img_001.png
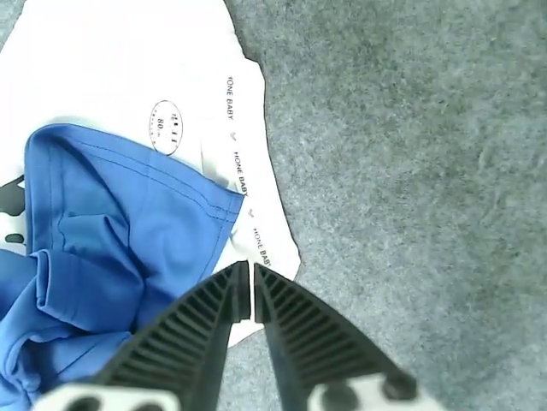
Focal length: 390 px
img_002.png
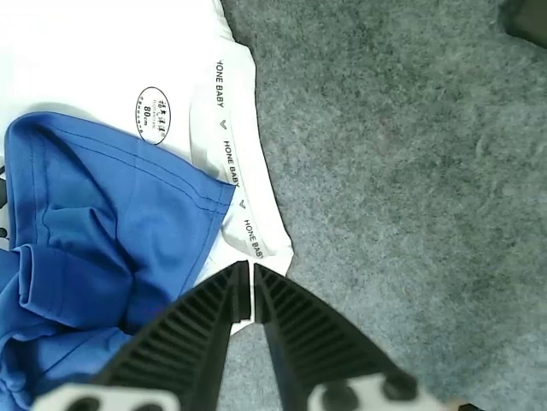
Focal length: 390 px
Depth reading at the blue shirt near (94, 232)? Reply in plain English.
From the lens, the blue shirt near (94, 232) is about 9.2 inches away.
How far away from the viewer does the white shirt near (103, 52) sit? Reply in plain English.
From the viewpoint of this photo, the white shirt near (103, 52) is 8.6 inches away.
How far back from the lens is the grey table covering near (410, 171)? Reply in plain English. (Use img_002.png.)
The z-distance from the camera to the grey table covering near (410, 171) is 8.9 inches.
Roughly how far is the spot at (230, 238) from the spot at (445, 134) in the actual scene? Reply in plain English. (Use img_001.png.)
Taking depth into account, the spot at (230, 238) and the spot at (445, 134) are 5.6 inches apart.
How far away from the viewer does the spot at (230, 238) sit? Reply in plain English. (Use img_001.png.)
The depth of the spot at (230, 238) is 9.4 inches.
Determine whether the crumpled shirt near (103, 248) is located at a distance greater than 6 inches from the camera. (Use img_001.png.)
yes
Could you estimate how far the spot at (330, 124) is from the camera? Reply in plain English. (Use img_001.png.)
The spot at (330, 124) sits 9.1 inches from the camera.
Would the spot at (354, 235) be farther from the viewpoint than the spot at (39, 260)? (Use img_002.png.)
yes
